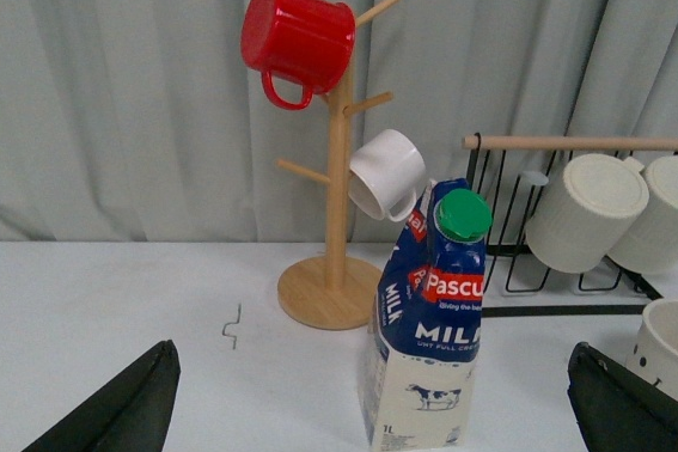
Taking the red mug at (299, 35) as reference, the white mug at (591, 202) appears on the right side in the photo.
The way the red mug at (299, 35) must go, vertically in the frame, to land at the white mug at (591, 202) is down.
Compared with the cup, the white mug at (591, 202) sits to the right in the photo.
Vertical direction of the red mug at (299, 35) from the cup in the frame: up
